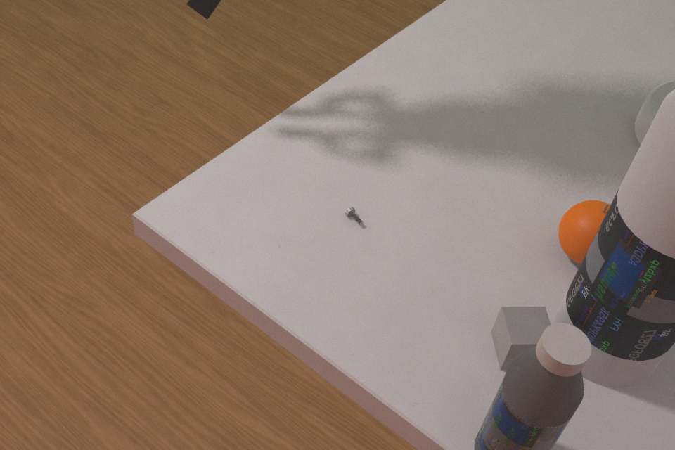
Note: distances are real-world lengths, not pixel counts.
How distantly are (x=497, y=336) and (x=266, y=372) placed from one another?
871mm

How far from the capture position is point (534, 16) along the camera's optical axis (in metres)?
0.979

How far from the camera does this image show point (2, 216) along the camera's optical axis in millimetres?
1634

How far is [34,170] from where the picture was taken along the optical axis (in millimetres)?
1732

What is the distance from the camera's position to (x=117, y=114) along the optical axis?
74.02 inches

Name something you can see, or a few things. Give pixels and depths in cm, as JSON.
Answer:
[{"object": "bottle", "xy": [538, 393], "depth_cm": 48.2}]

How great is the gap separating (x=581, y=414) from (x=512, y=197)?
232mm

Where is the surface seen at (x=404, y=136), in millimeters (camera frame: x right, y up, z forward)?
(69, 91, 804)

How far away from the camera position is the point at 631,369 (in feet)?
1.973

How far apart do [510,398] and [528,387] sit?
0.062 ft

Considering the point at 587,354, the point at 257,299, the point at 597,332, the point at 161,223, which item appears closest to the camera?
the point at 587,354

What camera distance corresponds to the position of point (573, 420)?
1.963ft

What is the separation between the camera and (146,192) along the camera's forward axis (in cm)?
171.8

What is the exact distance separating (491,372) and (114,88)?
5.096 ft

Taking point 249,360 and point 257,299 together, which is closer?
point 257,299

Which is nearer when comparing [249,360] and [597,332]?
[597,332]

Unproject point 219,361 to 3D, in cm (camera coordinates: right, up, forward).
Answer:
(-21.8, -25.3, 144.7)

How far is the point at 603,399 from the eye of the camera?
2.012 ft
